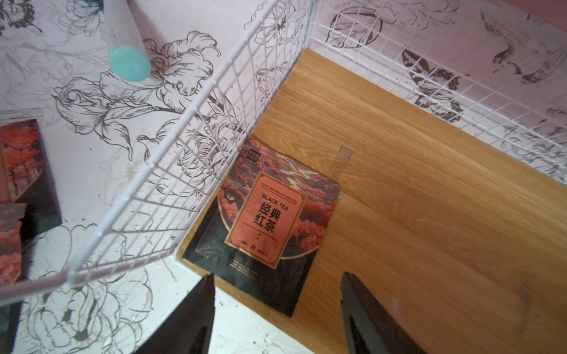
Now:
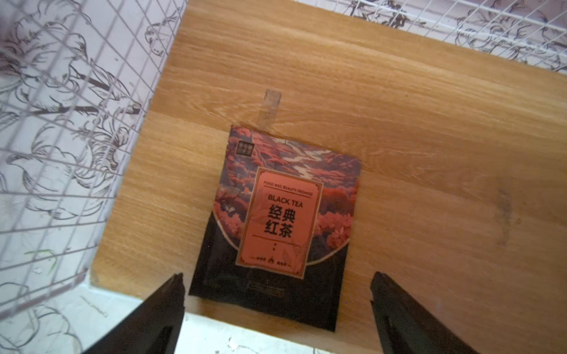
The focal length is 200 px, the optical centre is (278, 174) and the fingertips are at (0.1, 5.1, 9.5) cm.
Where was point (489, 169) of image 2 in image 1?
[515, 261]
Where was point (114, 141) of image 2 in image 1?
[216, 147]
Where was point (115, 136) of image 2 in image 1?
[217, 143]
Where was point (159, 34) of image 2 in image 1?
[266, 77]
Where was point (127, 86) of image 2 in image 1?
[234, 109]
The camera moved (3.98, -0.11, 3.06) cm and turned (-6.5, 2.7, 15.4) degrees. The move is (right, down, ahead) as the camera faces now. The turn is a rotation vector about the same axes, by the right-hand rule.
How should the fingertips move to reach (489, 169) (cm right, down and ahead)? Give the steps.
In image 1: (515, 261)
Lens distortion: small
With the camera's turn undone = (515, 261) rotated by (6.5, -2.7, -15.4) degrees = (499, 173)
Parallax in x = 499 - 489 = 10 px
Pixels from centre = 499 - 278 = 221 px
Depth = (focal length · move right - pixels from centre · move ahead) / parallax = (200 · 3.98 - 221 · 3.06) / 10 = (796 - 676.26) / 10 = 119.74 / 10 = 12.0 cm
Right of the camera = (x - centre x) · depth / focal length = (489 - 278) · 12.0 / 200 = 12.7 cm
Down from the camera = (y - centre y) · depth / focal length = (169 - 174) · 12.0 / 200 = -0.3 cm
Offset = (right, down, depth) - fingertips = (12.7, -0.3, 12.0) - (0.1, 5.1, 9.5) = (12.6, -5.4, 2.5) cm
Between the fingers? no
